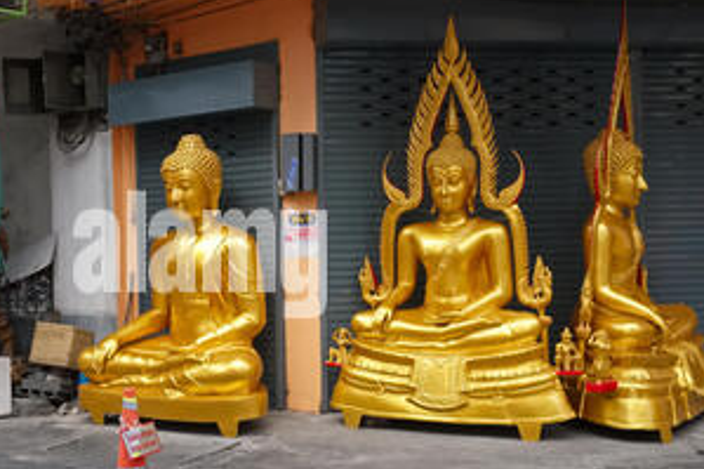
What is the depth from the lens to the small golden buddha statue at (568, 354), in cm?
737.1
